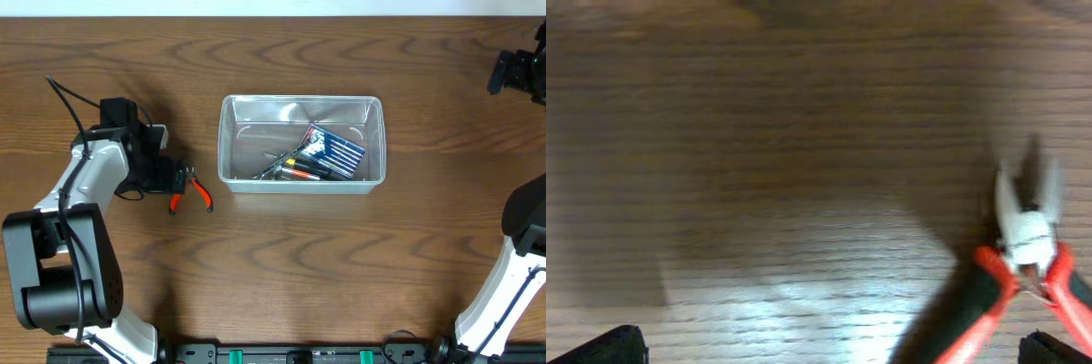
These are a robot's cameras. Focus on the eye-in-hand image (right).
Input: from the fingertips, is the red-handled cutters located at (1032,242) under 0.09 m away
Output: yes
